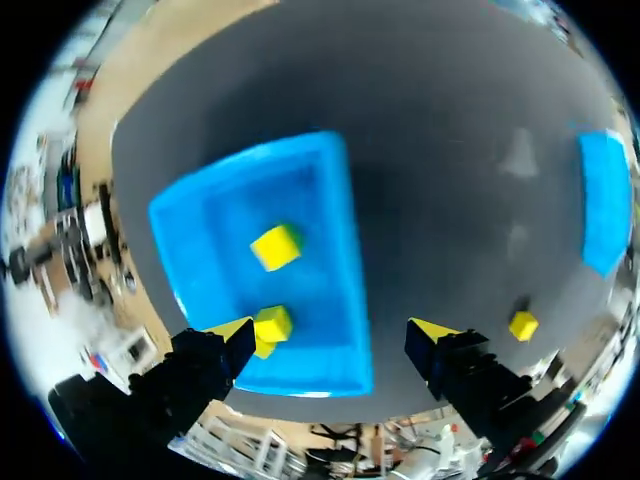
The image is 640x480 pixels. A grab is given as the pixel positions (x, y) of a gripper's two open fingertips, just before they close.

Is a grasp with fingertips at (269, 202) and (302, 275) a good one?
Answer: Yes

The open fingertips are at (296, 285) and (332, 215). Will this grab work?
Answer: No

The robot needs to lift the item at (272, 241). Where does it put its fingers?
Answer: [[254, 256], [316, 224]]

